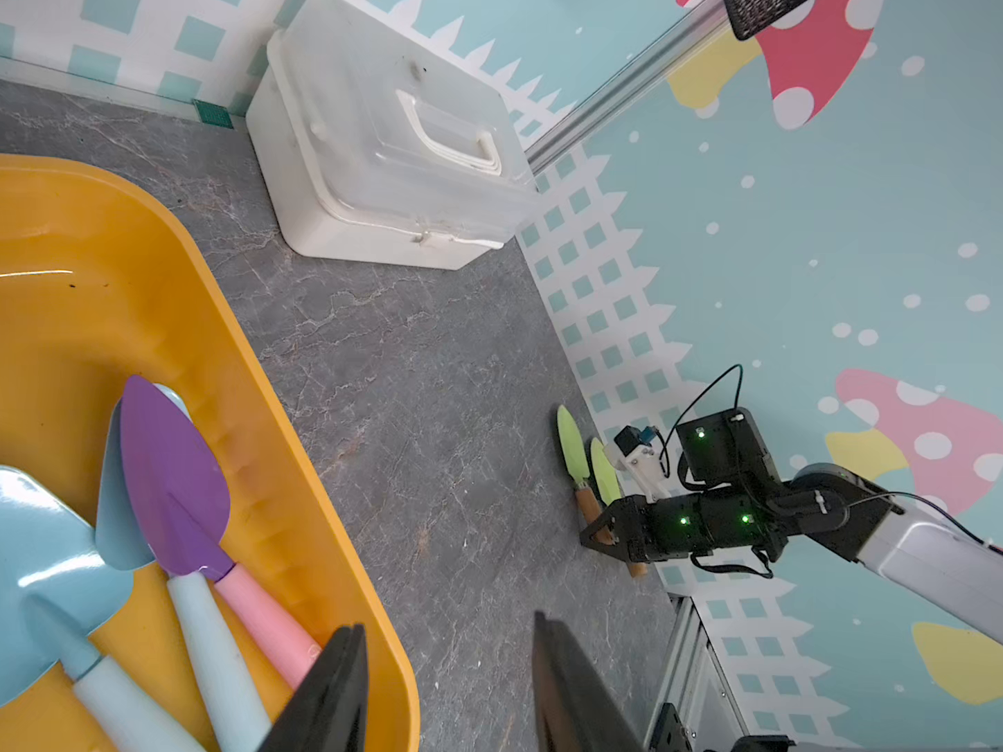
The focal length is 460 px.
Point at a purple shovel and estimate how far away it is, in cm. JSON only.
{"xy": [171, 471], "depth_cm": 26.1}
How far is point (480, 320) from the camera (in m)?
0.59
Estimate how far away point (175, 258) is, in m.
0.26
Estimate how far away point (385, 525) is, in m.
0.38
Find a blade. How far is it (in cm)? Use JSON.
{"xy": [569, 433], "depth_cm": 65.9}
